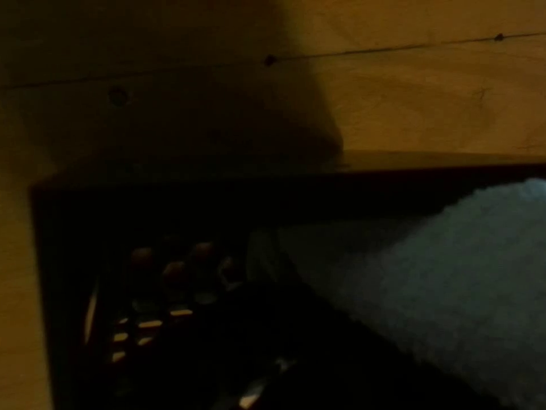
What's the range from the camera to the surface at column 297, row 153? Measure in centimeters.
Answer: About 22.3cm
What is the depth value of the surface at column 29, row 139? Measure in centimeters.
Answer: About 18.0cm
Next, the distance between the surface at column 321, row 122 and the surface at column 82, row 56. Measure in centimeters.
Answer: About 12.1cm
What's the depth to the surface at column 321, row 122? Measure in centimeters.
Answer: About 22.4cm
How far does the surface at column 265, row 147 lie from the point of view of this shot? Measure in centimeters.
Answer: About 21.7cm
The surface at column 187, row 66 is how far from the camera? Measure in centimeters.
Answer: About 19.7cm
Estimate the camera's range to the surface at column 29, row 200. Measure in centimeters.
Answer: About 18.3cm
